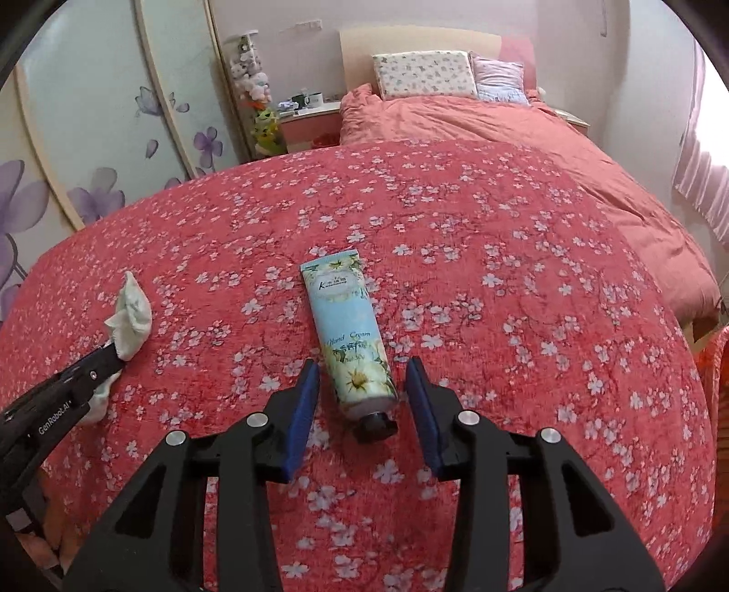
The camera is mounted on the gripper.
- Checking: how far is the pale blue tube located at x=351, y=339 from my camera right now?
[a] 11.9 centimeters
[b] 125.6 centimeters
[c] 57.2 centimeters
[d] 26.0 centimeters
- a
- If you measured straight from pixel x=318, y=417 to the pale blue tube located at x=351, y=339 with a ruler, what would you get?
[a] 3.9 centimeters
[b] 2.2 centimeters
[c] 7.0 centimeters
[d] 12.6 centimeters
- a
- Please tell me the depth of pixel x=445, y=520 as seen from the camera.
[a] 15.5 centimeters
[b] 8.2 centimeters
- b
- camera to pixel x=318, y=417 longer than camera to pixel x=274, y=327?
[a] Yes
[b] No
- b
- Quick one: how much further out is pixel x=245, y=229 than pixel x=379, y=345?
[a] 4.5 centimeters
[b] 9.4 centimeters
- b
